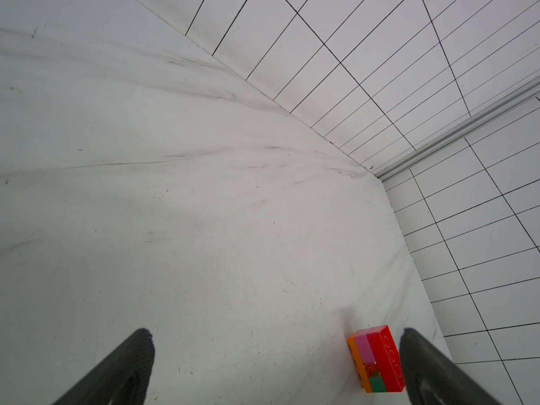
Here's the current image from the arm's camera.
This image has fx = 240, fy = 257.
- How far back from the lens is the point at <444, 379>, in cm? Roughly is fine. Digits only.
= 7
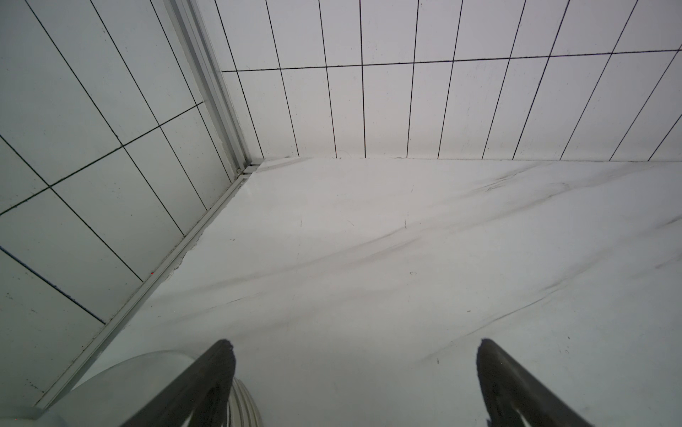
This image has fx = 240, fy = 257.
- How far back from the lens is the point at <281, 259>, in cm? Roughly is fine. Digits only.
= 27
